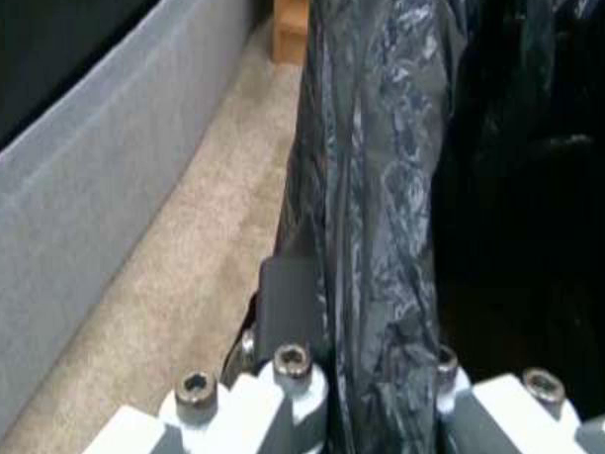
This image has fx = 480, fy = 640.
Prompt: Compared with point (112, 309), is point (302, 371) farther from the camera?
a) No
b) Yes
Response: a

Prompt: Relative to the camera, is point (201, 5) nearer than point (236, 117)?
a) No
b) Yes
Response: b

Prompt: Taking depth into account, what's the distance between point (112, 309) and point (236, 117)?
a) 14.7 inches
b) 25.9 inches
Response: a

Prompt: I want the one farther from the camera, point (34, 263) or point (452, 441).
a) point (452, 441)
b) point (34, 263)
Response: b

